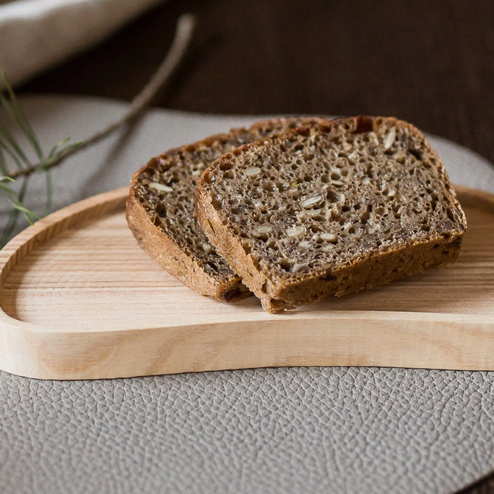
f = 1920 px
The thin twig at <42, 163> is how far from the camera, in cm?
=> Depth: 75.3 centimetres.
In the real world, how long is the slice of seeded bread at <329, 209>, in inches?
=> I'd guess 3.6 inches.
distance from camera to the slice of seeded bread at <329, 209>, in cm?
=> 69.0 centimetres, roughly.
